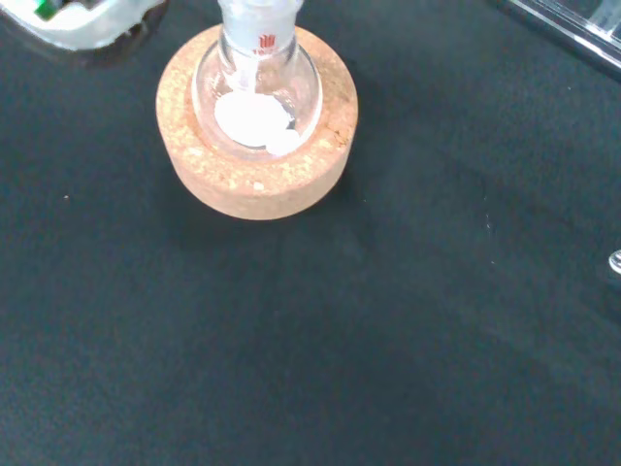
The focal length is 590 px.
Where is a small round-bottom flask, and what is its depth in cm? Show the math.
Location: (257, 97)
Edge pixels: (193, 80), (319, 80)
Size in the image = 319 - 193 = 126 px
Physical size ~ 4.8 cm
Distance = focal length * physical size / size in the image = 590 * 4.8 / 126 = 22.5 cm
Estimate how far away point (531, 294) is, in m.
0.246
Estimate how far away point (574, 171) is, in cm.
26.6
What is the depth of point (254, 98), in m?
0.215
